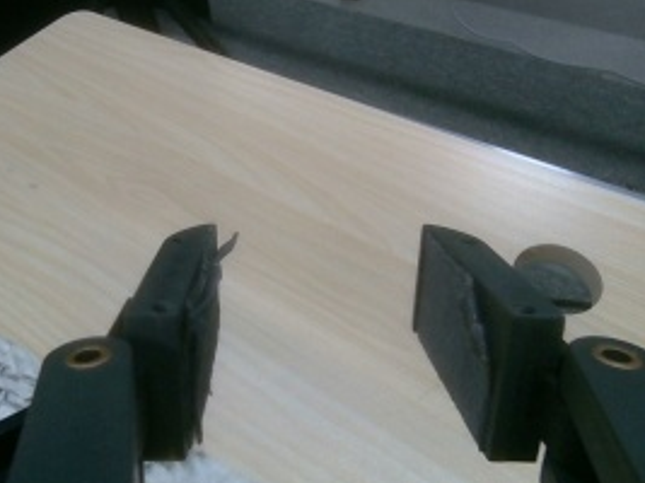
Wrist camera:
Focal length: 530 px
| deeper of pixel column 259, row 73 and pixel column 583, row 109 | pixel column 583, row 109 |
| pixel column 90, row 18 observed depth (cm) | 53.4 |
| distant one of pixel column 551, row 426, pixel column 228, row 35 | pixel column 228, row 35 |
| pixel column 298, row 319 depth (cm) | 31.7 |
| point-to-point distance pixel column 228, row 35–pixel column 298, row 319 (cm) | 149.5 |
